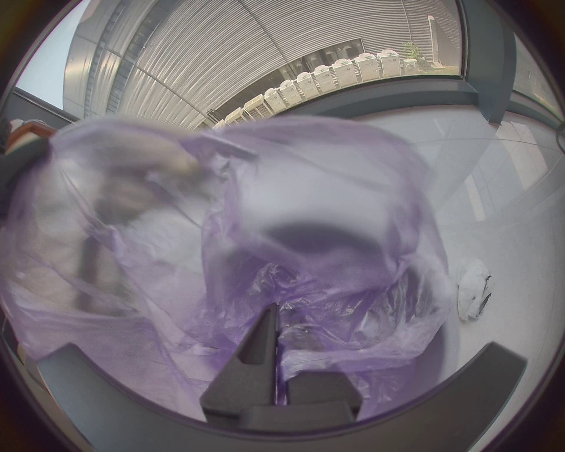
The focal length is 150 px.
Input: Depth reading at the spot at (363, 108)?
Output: around 32.3 centimetres
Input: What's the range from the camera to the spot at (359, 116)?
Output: around 34.8 centimetres
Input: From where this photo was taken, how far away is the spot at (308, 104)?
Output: around 39.9 centimetres
